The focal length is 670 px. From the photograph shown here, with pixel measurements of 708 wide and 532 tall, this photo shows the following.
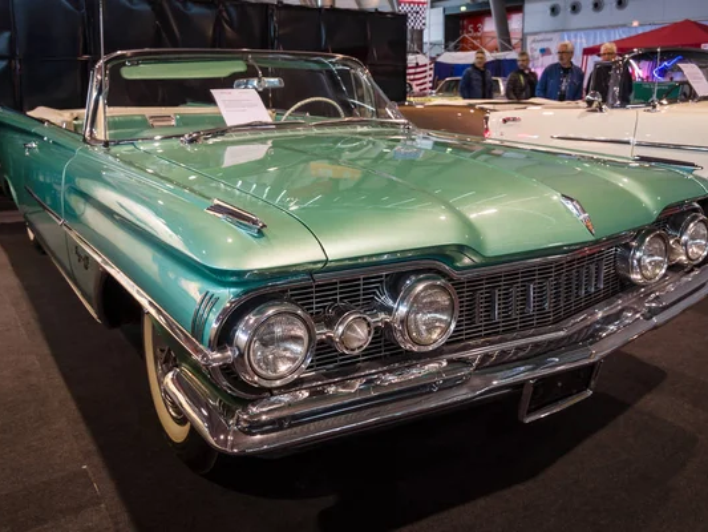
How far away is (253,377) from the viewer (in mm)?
1502

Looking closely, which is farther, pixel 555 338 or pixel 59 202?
pixel 59 202

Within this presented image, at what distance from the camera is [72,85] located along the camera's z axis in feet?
19.9

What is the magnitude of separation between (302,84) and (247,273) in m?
2.12

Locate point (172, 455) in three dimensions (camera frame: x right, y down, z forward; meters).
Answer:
(-0.62, 0.64, 2.28)

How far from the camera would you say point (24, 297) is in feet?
12.6

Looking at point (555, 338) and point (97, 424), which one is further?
point (97, 424)

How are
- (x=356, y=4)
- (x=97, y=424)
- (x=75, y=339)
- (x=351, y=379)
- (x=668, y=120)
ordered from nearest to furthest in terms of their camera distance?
(x=351, y=379), (x=97, y=424), (x=75, y=339), (x=668, y=120), (x=356, y=4)

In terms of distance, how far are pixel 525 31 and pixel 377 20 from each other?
58.0 feet

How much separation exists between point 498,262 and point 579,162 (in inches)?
35.8

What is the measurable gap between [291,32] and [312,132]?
453 cm

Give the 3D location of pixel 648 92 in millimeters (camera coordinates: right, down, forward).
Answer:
(2135, -1255, 4848)

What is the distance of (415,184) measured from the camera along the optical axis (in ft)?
6.55

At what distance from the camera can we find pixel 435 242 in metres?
1.67

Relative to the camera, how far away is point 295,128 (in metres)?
2.93

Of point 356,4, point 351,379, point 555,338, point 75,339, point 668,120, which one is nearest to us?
point 351,379

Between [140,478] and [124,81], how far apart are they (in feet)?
5.53

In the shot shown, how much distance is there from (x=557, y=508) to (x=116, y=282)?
161cm

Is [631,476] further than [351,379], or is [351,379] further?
[631,476]

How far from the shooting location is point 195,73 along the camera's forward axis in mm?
3072

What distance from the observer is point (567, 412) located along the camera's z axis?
2592 mm

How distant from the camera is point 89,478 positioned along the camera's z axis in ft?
7.06

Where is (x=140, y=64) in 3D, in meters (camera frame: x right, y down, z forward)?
(-0.93, -0.87, 2.92)
